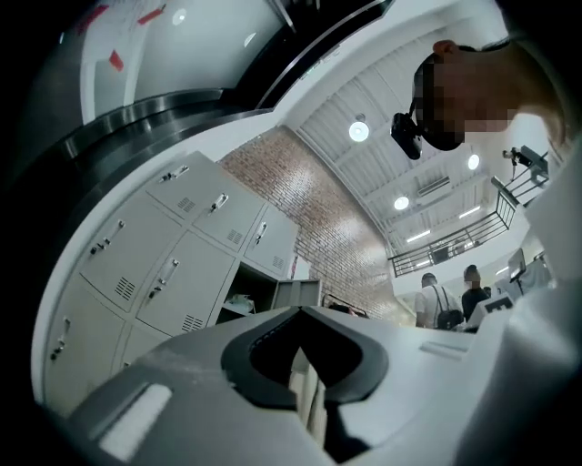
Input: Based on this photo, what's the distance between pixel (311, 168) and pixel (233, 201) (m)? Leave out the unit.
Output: 2.39
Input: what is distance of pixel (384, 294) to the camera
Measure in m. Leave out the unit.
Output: 2.70
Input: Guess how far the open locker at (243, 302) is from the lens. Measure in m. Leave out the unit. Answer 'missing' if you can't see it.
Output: 0.65
